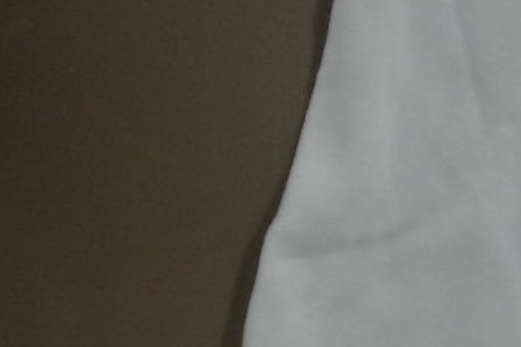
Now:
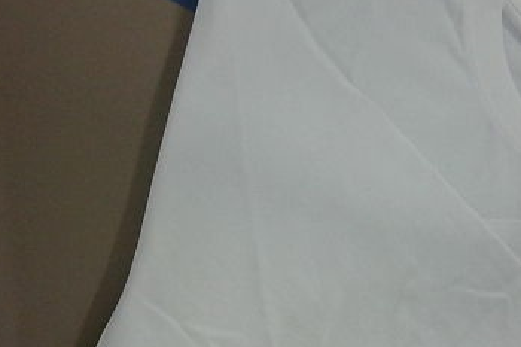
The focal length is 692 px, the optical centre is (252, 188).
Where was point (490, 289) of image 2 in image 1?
out of view
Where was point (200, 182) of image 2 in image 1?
out of view
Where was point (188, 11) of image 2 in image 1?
out of view
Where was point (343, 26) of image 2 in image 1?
out of view
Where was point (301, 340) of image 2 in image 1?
out of view
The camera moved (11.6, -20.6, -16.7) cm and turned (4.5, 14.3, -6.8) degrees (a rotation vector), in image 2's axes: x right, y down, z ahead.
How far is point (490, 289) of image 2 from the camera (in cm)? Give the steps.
Same point in image 1: out of view, so can't triangulate
Depth by eye ≈ 40.8 cm
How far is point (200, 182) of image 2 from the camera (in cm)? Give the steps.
Same point in image 1: out of view, so can't triangulate
Depth by eye ≈ 35.8 cm
